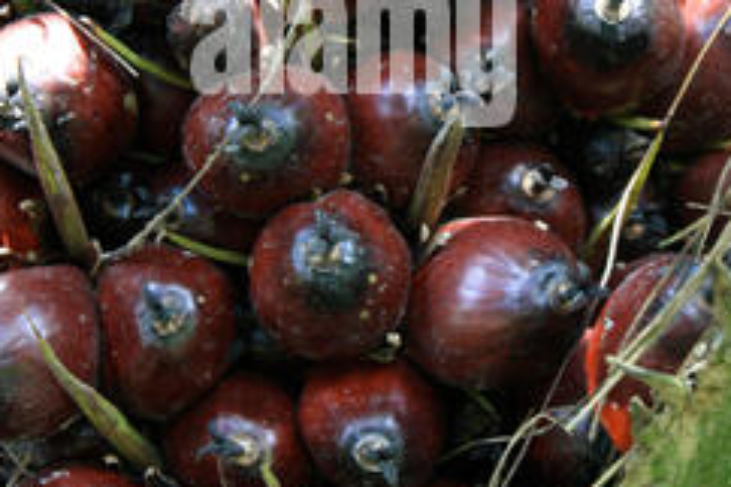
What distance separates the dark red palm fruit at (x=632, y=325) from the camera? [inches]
About 16.5 in.

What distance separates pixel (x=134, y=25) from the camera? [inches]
About 18.1 in.

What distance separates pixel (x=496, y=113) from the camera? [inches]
About 17.4 in.

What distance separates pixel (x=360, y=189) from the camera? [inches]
About 17.4 in.

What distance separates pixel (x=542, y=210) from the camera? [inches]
About 17.5 in.

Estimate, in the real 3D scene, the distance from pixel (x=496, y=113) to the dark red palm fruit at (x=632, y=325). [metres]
About 0.050 m.

